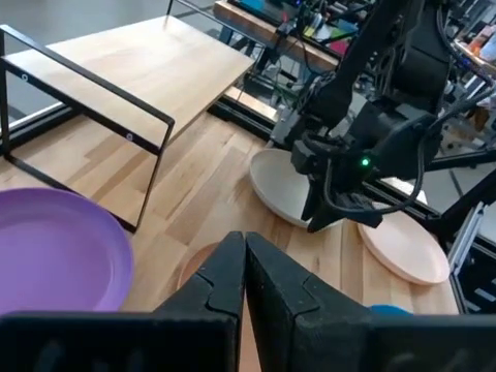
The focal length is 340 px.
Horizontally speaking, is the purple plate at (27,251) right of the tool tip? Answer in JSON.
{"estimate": false}
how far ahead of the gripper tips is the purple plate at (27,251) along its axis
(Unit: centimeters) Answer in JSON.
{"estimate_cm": 21.7}
